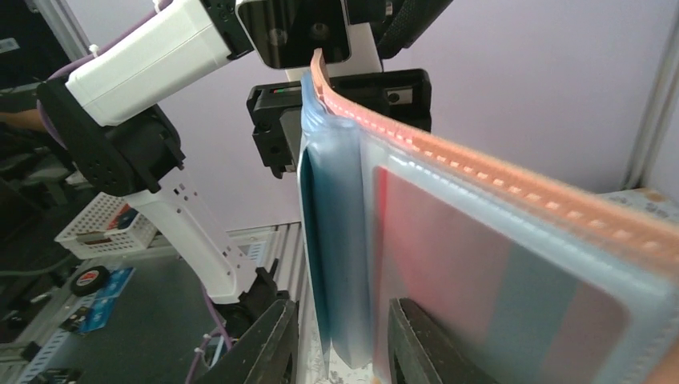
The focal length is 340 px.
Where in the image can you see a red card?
(424, 241)

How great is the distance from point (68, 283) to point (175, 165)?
661 mm

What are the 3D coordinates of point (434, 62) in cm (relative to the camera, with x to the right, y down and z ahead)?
(16.6, -23.7, 61.0)

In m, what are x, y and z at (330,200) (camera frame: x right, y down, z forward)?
(-0.003, 0.001, 0.094)

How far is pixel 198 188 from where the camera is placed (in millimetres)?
782

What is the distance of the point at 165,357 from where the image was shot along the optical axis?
0.594 meters

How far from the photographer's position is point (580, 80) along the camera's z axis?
0.623 meters

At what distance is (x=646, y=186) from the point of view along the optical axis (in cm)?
71.1

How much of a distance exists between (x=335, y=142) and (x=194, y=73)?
0.795 feet

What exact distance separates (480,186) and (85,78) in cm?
36.6

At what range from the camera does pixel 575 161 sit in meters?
0.719

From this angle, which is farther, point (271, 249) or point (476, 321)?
point (271, 249)

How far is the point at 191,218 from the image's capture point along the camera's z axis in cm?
41.4

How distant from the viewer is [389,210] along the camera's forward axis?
0.278 ft

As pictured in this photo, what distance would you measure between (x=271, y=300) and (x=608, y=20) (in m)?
0.711

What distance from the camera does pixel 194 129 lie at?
2.292 ft

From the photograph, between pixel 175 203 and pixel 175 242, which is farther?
pixel 175 242

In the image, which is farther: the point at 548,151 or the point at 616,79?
the point at 548,151
